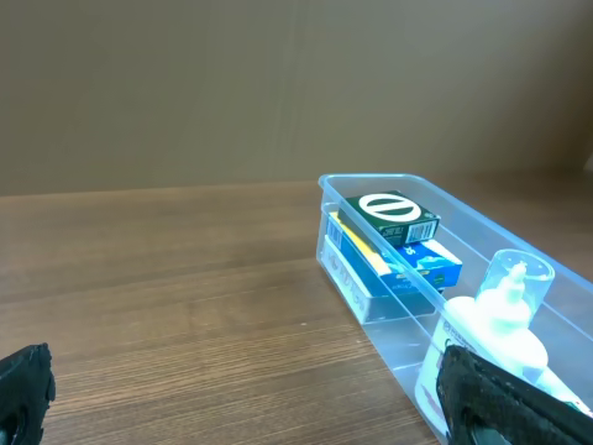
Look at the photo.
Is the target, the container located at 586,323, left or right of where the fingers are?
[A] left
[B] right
B
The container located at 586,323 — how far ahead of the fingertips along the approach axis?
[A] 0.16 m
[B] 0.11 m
A
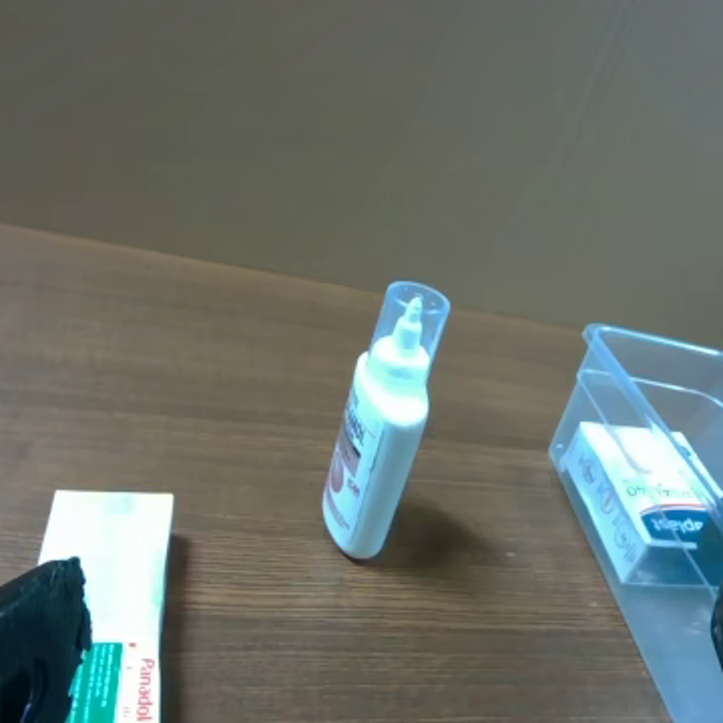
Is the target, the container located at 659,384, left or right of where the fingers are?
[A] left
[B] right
B
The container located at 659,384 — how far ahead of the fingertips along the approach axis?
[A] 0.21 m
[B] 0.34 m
B
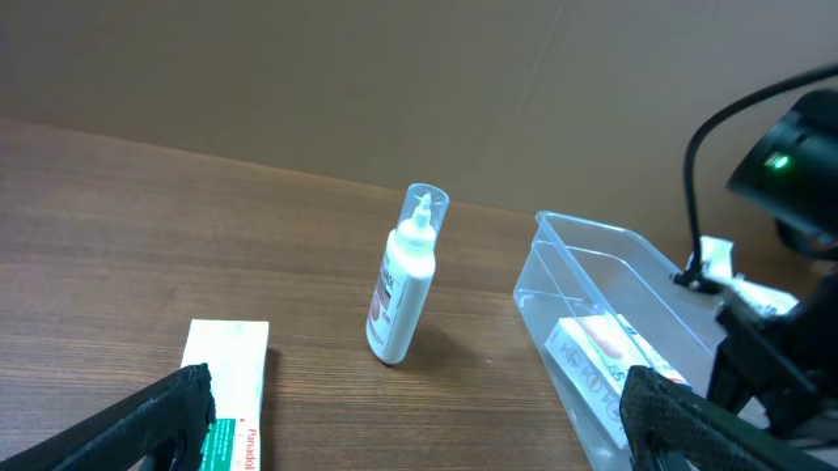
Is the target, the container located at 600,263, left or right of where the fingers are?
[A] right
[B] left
A
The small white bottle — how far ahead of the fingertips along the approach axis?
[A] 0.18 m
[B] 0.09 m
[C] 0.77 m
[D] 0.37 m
A
